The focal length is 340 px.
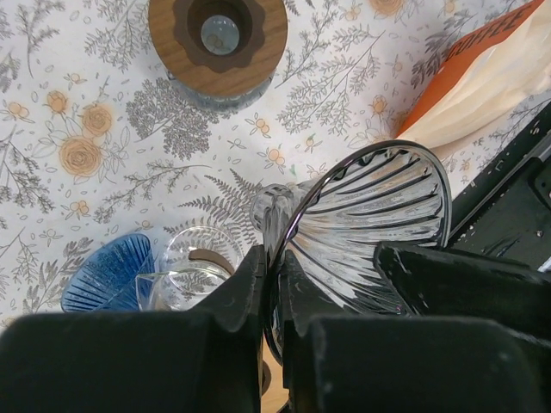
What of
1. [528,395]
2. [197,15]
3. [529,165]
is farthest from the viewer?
[529,165]

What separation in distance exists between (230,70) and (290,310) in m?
0.215

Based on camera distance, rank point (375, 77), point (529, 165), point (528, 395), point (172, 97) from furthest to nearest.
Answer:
point (529, 165)
point (375, 77)
point (172, 97)
point (528, 395)

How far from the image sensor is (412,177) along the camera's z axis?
0.528ft

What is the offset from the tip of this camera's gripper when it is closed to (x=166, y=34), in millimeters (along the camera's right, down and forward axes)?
(-77, -144, 88)

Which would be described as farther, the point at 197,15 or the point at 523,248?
the point at 523,248

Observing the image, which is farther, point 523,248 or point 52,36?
point 523,248

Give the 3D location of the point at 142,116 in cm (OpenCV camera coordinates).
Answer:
(-13.7, -9.5, 34.1)

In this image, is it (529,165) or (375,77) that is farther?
(529,165)

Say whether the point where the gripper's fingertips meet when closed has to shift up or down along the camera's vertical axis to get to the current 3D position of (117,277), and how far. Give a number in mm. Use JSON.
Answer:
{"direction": "down", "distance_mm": 47}

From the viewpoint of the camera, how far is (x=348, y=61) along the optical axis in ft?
1.204

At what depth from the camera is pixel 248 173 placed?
36.8 centimetres

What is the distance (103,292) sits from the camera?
0.314m

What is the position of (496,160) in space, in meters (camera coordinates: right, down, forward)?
(0.285, -0.064, 0.431)

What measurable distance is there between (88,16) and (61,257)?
24.2 centimetres

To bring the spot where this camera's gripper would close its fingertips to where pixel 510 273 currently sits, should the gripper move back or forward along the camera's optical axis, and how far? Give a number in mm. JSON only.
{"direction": "back", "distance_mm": 20}

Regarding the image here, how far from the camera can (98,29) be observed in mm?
323

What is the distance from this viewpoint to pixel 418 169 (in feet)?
0.516

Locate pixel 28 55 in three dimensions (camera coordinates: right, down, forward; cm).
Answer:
(-23.6, -14.7, 31.7)

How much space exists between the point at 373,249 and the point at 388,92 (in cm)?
26.1

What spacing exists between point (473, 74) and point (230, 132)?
236mm

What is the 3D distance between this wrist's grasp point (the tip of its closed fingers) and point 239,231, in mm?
231

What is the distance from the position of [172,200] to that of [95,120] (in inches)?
4.32

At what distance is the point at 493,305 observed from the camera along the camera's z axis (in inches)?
5.22

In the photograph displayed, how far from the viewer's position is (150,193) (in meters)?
0.354

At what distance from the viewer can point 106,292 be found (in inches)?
12.36

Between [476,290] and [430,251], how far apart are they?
23 millimetres
